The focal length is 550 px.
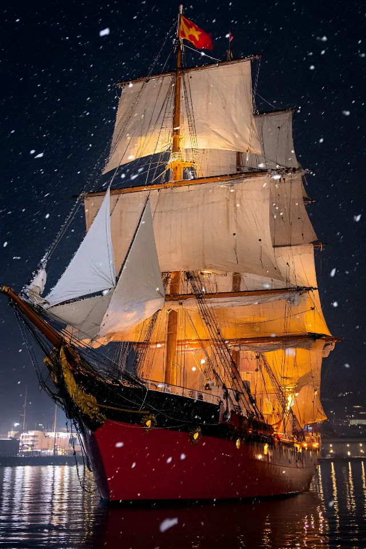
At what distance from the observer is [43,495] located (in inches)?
1092

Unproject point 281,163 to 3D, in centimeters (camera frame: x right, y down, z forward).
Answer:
(723, -812, 4066)

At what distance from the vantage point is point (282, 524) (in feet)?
54.4

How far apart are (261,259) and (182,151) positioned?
25.6 feet

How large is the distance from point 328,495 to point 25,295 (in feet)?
68.3

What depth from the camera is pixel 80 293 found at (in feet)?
58.8

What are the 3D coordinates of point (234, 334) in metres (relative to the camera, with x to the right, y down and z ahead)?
(3.09, 3.64, 33.44)

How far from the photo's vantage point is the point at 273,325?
3394cm

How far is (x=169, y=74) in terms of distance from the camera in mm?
31047

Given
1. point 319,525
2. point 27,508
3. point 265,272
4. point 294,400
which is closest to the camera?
point 319,525

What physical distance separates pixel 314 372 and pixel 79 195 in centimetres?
1924

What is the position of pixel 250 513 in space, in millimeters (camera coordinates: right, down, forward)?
(2248, 7940, 18391)

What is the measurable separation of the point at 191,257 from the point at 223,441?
33.3ft

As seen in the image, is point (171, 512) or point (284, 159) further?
point (284, 159)

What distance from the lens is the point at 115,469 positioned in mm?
17109

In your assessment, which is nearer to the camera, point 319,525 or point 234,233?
point 319,525

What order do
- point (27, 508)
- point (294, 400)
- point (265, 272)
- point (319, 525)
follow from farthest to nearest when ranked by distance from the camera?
point (294, 400) → point (265, 272) → point (27, 508) → point (319, 525)

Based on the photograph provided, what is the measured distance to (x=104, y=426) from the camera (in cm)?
1716

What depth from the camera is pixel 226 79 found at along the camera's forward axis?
30.4m

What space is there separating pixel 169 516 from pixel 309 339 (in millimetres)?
17689

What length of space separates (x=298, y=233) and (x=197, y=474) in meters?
23.5

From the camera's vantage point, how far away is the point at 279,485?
2592 cm

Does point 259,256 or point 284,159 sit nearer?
point 259,256
